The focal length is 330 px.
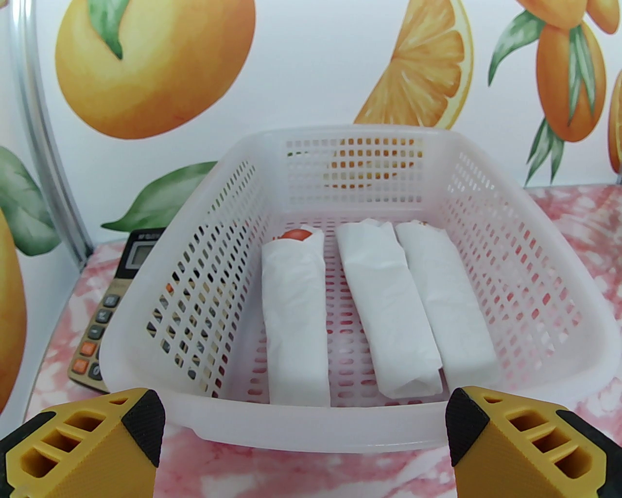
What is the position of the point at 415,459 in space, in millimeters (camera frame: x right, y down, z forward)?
(71, 132, 165)

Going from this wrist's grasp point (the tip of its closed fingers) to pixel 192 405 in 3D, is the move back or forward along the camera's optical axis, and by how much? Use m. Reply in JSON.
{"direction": "forward", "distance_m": 0.033}

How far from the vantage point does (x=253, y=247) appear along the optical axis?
0.313m

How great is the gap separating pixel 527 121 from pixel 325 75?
13.80 inches

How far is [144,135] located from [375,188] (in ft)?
0.979

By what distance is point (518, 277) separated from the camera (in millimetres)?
195

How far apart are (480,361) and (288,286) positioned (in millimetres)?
159

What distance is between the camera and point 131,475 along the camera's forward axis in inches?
2.54

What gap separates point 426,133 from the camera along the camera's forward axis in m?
0.319

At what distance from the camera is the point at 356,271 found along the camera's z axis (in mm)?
267

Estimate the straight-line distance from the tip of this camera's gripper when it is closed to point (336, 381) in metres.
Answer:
0.136

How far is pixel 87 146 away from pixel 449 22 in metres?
0.521

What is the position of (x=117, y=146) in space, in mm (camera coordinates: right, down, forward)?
(-248, -139, 368)

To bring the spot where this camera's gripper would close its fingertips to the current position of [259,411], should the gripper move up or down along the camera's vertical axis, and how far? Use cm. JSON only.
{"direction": "down", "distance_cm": 1.9}

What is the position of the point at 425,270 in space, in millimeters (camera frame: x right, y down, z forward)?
(103, 17, 262)

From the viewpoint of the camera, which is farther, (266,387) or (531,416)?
(266,387)

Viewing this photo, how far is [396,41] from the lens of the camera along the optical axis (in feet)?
1.105

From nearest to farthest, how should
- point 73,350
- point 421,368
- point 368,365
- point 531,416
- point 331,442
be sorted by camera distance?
point 531,416 < point 331,442 < point 421,368 < point 368,365 < point 73,350

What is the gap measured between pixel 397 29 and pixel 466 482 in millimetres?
439

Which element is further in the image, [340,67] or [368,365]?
[340,67]

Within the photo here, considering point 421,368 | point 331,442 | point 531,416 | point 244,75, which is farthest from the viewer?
point 244,75

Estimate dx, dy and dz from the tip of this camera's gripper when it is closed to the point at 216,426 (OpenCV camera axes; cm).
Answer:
(-3.1, 2.8, 2.7)

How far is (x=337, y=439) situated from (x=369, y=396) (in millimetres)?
103

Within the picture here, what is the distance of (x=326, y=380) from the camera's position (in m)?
0.210

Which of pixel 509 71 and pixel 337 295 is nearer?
pixel 337 295

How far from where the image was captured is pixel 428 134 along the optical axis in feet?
1.047

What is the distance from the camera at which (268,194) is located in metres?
0.364
